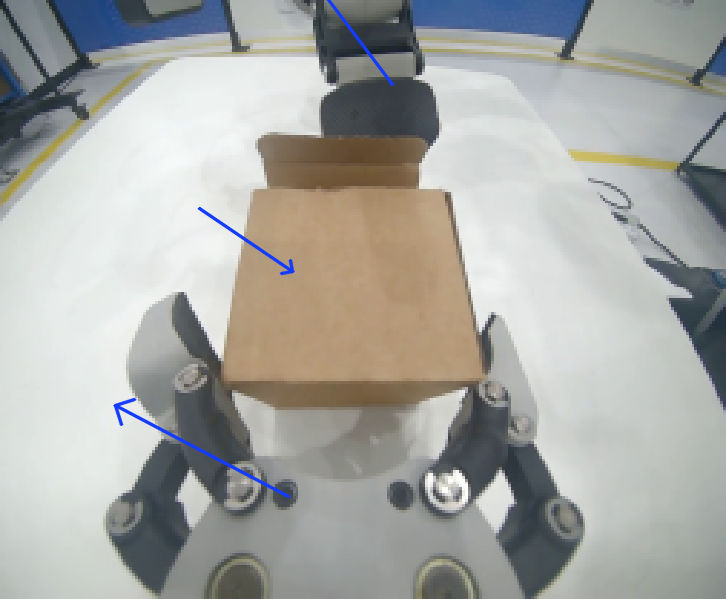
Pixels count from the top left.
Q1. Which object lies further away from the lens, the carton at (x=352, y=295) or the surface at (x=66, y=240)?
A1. surface at (x=66, y=240)

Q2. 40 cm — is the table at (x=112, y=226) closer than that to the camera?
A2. yes

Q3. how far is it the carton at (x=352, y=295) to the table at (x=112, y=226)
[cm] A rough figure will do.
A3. 25

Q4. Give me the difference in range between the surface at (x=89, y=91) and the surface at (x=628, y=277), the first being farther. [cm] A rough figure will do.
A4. 174

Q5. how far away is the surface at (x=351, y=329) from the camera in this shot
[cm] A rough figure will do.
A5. 9

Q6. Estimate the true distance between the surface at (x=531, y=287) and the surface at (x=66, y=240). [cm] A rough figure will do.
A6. 38

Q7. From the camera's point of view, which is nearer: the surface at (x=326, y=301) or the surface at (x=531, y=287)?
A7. surface at (x=326, y=301)

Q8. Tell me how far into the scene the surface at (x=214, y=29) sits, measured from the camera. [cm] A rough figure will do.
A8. 212

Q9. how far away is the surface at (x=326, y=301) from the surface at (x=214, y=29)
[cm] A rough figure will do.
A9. 329

